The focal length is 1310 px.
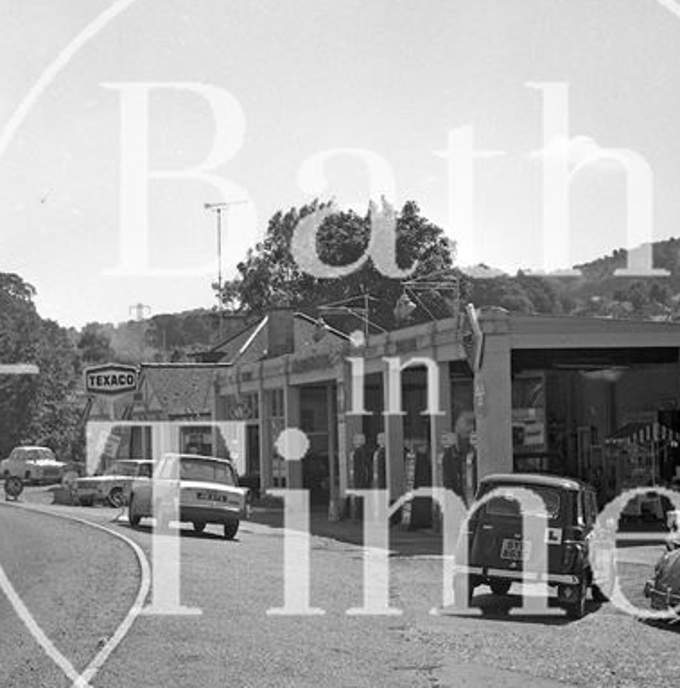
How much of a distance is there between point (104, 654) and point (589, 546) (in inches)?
294

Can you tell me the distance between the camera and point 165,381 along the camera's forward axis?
2562 inches

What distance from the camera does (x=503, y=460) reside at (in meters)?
28.2

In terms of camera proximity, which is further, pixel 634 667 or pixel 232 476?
pixel 232 476

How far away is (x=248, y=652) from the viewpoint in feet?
39.5

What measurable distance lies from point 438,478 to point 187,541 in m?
8.00

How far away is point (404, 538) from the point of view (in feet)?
99.4

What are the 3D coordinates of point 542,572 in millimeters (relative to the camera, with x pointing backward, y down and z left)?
(-16434, 2885, -2565)

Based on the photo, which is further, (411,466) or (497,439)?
(411,466)

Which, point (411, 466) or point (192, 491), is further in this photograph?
point (411, 466)

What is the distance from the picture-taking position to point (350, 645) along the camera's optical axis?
1280 centimetres

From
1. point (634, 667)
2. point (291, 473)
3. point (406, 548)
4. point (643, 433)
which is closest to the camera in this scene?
point (634, 667)

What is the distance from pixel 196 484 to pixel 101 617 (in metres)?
15.2

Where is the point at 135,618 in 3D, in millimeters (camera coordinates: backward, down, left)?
(-14020, 2936, 2185)

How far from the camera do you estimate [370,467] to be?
37.4m

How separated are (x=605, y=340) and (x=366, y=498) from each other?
984 cm

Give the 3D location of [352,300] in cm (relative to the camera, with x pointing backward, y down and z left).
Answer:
(-7134, -231, -69)

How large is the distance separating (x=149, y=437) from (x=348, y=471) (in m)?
29.0

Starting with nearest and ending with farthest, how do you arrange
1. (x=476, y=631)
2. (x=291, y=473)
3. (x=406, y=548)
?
(x=476, y=631) → (x=406, y=548) → (x=291, y=473)

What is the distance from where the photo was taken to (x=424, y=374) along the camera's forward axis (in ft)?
119

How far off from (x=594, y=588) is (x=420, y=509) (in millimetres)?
15401

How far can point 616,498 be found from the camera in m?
31.9

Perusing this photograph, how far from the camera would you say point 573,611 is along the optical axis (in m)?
16.2
